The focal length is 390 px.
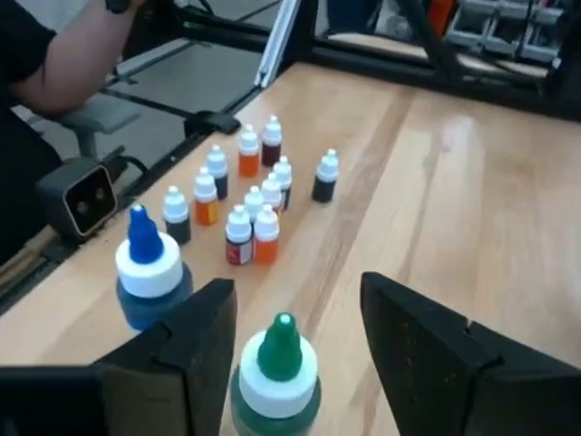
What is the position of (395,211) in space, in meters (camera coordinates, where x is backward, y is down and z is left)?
(-0.353, -0.006, -0.091)

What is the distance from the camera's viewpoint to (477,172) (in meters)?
0.412

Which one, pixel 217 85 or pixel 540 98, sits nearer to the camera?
pixel 540 98

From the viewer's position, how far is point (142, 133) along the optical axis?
6.226ft

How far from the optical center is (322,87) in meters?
0.536

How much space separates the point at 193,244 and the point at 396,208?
0.590 ft

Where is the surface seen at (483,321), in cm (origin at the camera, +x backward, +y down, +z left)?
(-27.4, 7.0, -13.0)

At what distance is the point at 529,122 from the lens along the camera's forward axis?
506 mm

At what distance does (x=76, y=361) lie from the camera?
0.727ft

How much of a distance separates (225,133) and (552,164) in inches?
13.82

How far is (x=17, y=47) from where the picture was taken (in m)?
0.521

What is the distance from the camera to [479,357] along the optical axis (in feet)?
0.209

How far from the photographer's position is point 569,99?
512 mm

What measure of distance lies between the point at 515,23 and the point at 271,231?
208.3 centimetres

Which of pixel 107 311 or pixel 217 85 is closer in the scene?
pixel 107 311

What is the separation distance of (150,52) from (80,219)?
283.3 cm

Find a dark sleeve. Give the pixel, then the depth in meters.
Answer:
(21, 46), 0.525 meters

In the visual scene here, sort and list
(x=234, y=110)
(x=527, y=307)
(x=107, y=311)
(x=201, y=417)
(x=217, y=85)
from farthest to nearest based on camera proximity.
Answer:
1. (x=217, y=85)
2. (x=234, y=110)
3. (x=527, y=307)
4. (x=107, y=311)
5. (x=201, y=417)
